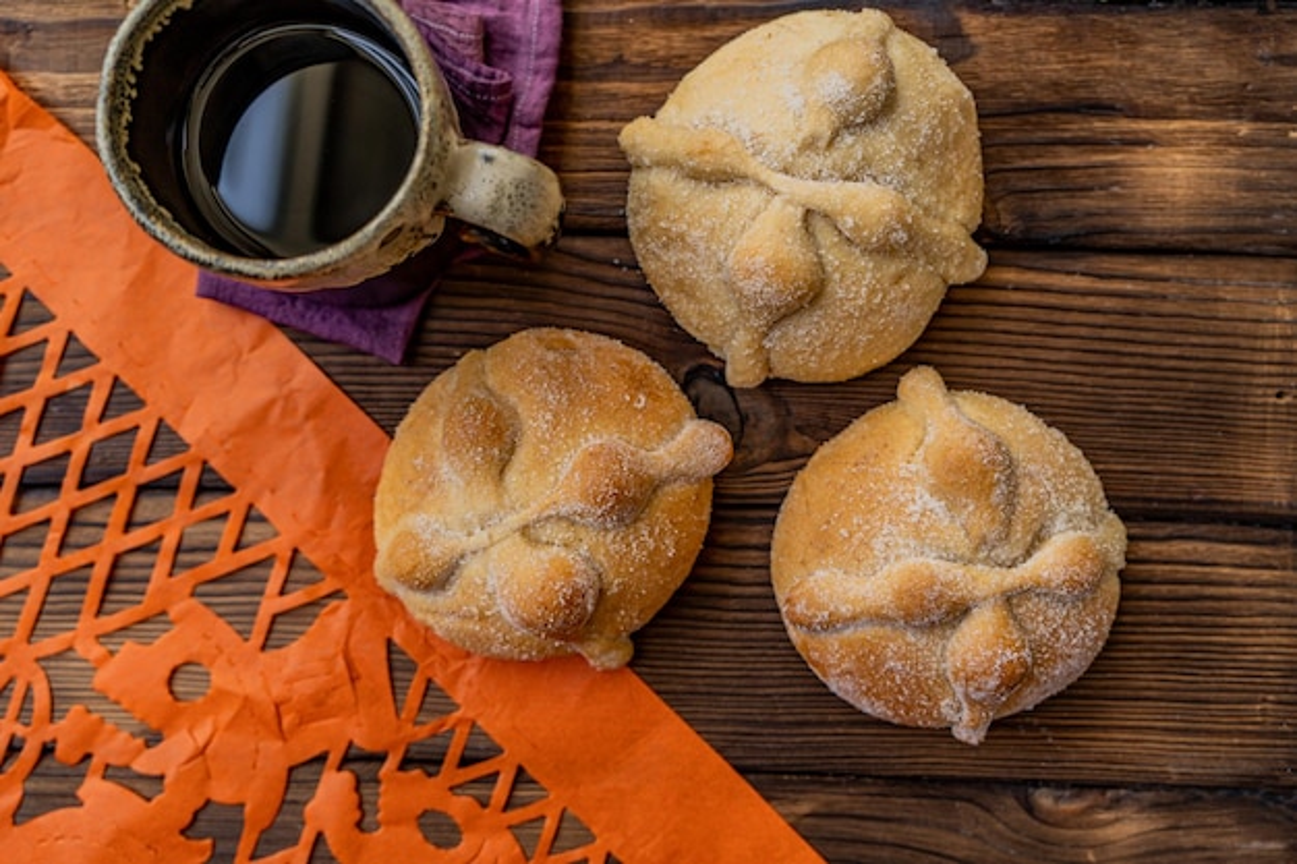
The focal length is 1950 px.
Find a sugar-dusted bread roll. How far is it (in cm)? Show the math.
Location: (806, 197)
Edges: (715, 351), (902, 32)
Size in the image = √((902 - 715)² + (351 - 32)²) = 370 px
Real size ≈ 10.9 cm
Distance from the camera = focal length × real size / size in the image = 1950 × 10.9 / 370 = 57.4 cm
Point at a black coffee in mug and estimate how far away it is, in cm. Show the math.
Location: (297, 137)
Edges: (204, 218), (396, 54)
Size in the image = √((396 - 204)² + (218 - 54)²) = 253 px
Real size ≈ 7.2 cm
Distance from the camera = focal length × real size / size in the image = 1950 × 7.2 / 253 = 55.5 cm
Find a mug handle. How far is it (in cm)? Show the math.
Location: (504, 199)
Edges: (450, 158), (556, 239)
Size in the image = √((556 - 450)² + (239 - 158)²) = 133 px
Real size ≈ 3.5 cm
Distance from the camera = focal length × real size / size in the image = 1950 × 3.5 / 133 = 51.3 cm
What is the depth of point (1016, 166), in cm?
62.0
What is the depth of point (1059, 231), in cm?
62.0
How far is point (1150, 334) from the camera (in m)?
0.622
